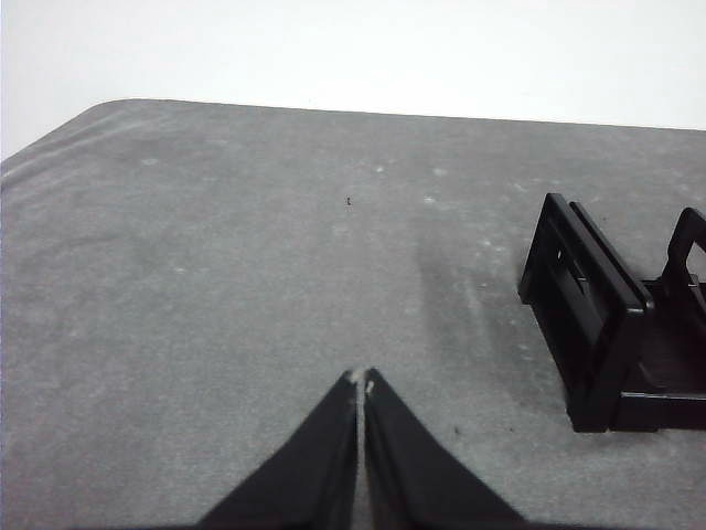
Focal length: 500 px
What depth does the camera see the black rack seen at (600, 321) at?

25.2 centimeters

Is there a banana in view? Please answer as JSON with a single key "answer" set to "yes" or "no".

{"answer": "no"}

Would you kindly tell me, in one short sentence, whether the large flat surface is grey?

Yes, the large flat surface is grey.

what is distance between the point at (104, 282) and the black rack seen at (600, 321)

31.4 centimeters

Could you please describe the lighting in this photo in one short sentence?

The scene is brightly and fairly evenly lit, with a very bright white background.

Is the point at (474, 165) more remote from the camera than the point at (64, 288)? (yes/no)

Yes

